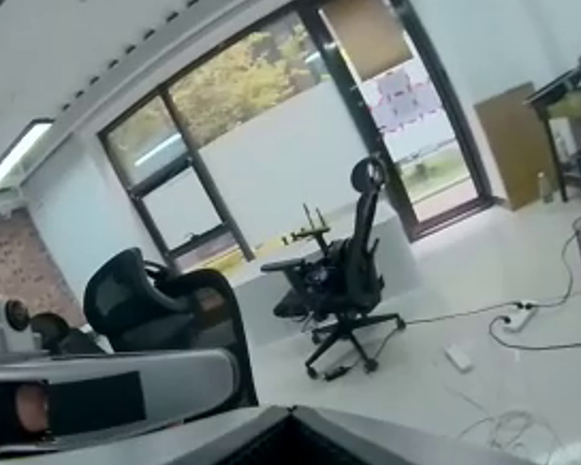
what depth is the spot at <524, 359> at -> 111.3 cm.
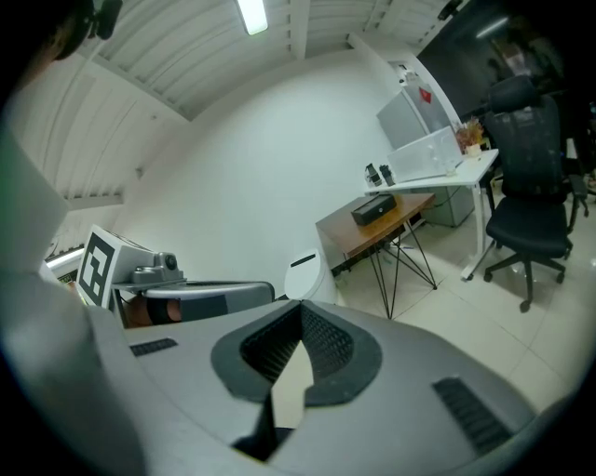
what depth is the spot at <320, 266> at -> 120.8 cm.
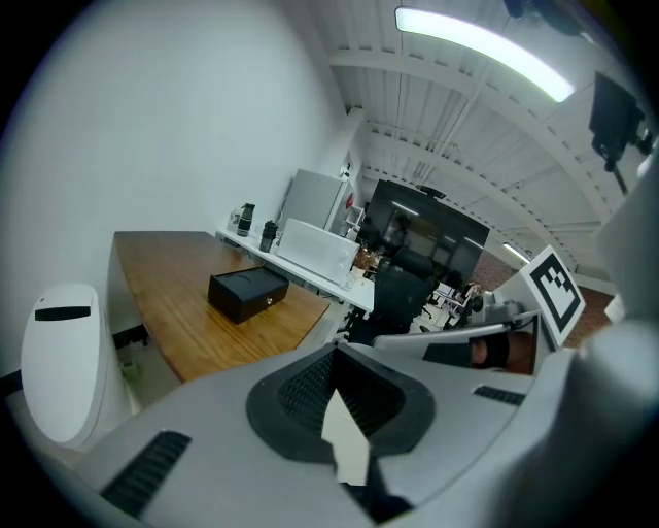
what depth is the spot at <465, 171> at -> 188.3 cm.
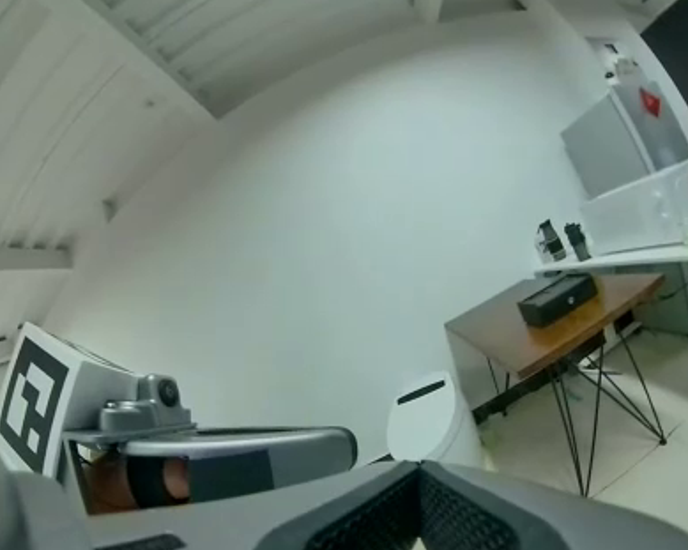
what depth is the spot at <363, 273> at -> 159.3 cm.
